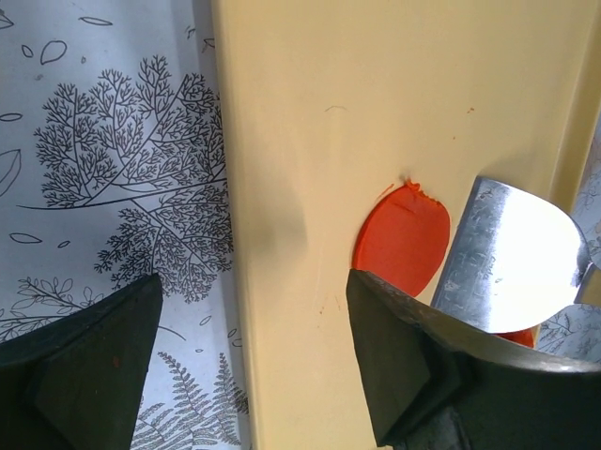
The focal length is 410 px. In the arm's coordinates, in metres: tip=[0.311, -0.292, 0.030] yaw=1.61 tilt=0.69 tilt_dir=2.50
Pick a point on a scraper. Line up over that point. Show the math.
Scraper: pixel (520, 271)
Where the gripper would land: (234, 263)
Gap right in the picture ≈ 0.159 m
Gap up in the picture ≈ -0.028 m
Picture right, in the arm's axes = (cos(yaw), sin(yaw)) = (cos(1.61), sin(1.61)) = (-0.039, 0.999)
Picture up, in the arm's axes = (-sin(yaw), cos(yaw)) = (-0.999, -0.039)
Move = gap right × picture right + gap up × picture up = 0.159 × (-0.039, 0.999) + (-0.028) × (-0.999, -0.039) = (0.022, 0.160) m
Target = tip + move = (0.311, -0.292) + (0.022, 0.160) = (0.333, -0.132) m
Distance to move = √(0.022² + 0.160²) = 0.162 m
Already lined up (within 0.02 m)? 0.162 ≥ 0.02, so no
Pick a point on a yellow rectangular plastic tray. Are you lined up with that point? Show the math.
Yellow rectangular plastic tray: pixel (442, 91)
Where the gripper would land: (234, 263)
Gap right in the picture ≈ 0.102 m
Gap up in the picture ≈ 0.065 m
Picture right, in the arm's axes = (cos(yaw), sin(yaw)) = (cos(1.61), sin(1.61)) = (-0.039, 0.999)
Picture up, in the arm's axes = (-sin(yaw), cos(yaw)) = (-0.999, -0.039)
Move = gap right × picture right + gap up × picture up = 0.102 × (-0.039, 0.999) + 0.065 × (-0.999, -0.039) = (-0.069, 0.099) m
Target = tip + move = (0.311, -0.292) + (-0.069, 0.099) = (0.242, -0.193) m
Distance to move = √((-0.069)² + 0.099²) = 0.121 m
Lined up (within 0.02 m)? 0.121 ≥ 0.02, so no
